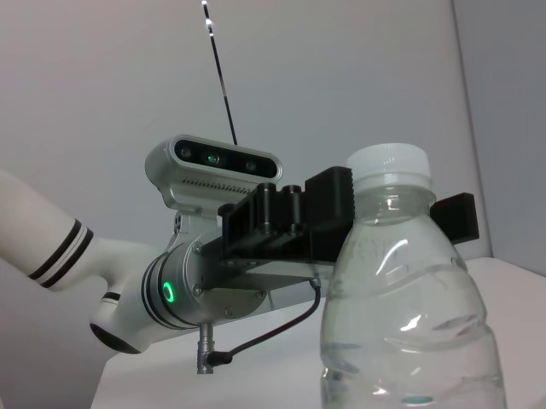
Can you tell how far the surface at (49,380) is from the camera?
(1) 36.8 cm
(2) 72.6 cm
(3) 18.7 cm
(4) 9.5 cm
2
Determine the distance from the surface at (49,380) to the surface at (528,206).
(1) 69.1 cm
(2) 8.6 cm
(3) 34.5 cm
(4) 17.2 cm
1
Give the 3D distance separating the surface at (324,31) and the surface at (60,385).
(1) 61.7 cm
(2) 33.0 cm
1
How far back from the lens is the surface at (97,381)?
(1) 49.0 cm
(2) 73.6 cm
2
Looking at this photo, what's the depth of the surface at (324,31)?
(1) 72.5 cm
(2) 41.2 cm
1
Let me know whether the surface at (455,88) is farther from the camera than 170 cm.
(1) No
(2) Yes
1
